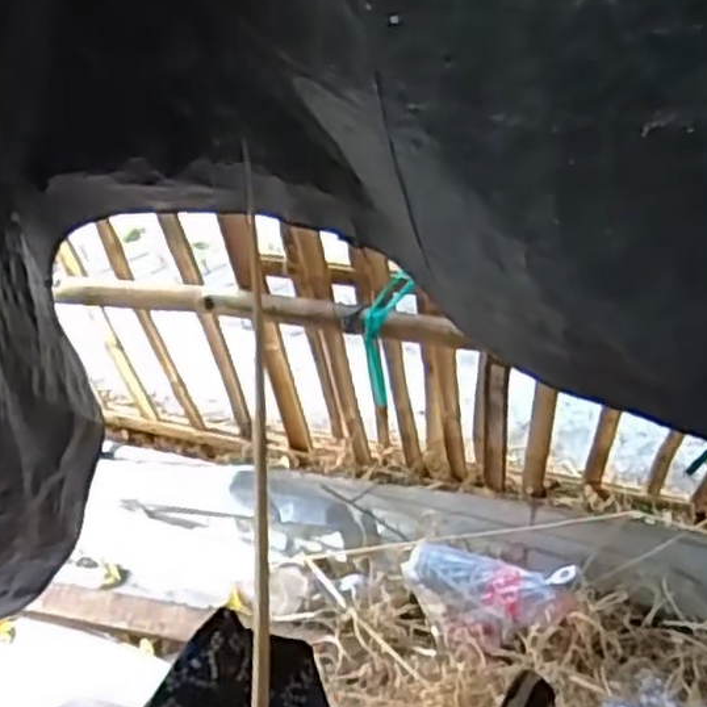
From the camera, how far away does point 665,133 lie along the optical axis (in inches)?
23.82

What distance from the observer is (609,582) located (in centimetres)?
118.9

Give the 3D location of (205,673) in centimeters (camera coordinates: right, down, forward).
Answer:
(-7.6, 16.4, 45.2)

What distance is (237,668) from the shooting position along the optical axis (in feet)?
1.502

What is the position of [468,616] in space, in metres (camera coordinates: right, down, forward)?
(0.153, 0.350, 1.171)

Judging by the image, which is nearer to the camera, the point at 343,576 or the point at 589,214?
the point at 589,214

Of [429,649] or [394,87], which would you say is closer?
[394,87]

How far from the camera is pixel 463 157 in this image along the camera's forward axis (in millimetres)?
668

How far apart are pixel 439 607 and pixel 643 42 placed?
84.9 cm

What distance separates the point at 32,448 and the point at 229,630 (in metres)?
0.514

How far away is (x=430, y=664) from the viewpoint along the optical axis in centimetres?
115.0

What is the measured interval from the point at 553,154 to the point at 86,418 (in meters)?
0.648

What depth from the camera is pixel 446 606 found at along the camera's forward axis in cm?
119.3

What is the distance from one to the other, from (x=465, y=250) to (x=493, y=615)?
59.5 cm

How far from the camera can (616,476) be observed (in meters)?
1.474

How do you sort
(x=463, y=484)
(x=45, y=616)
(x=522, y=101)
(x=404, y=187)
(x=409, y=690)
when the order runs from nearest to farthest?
1. (x=522, y=101)
2. (x=404, y=187)
3. (x=409, y=690)
4. (x=45, y=616)
5. (x=463, y=484)

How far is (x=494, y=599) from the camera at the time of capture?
1178 millimetres

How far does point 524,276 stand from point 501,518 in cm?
59.3

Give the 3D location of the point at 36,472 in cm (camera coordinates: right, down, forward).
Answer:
(-33.4, 12.5, 93.2)

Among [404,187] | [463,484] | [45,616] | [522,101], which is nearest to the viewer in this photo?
[522,101]

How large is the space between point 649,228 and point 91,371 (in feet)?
3.902

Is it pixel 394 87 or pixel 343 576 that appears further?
pixel 343 576

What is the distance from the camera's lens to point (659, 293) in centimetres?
71.4
